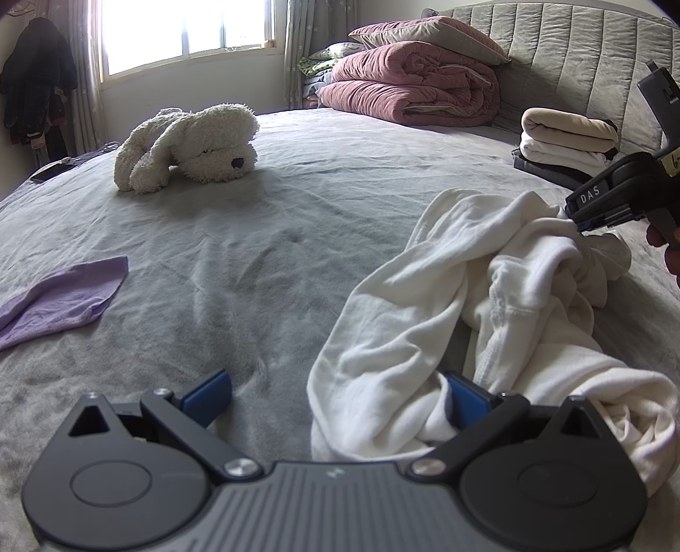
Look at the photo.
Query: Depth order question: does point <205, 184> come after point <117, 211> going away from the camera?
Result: Yes.
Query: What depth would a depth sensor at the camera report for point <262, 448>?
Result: 11.3 cm.
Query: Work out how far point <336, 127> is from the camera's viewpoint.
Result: 85.9 cm.
